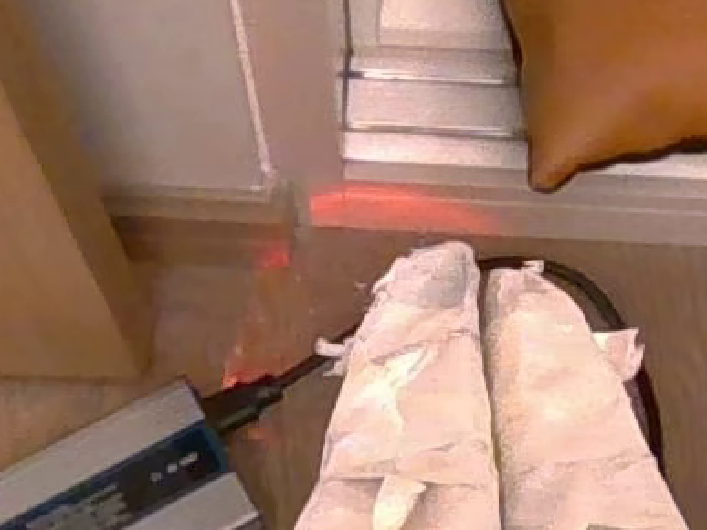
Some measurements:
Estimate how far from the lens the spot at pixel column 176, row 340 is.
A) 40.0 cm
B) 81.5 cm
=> B
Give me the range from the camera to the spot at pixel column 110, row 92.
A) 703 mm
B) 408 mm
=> A
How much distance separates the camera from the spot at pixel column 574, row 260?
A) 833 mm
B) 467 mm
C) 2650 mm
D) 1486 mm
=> A
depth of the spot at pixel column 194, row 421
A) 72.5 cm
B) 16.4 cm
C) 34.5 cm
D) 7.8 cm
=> A
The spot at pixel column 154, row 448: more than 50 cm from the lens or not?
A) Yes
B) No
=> A
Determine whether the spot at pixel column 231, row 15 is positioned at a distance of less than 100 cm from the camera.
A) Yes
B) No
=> A
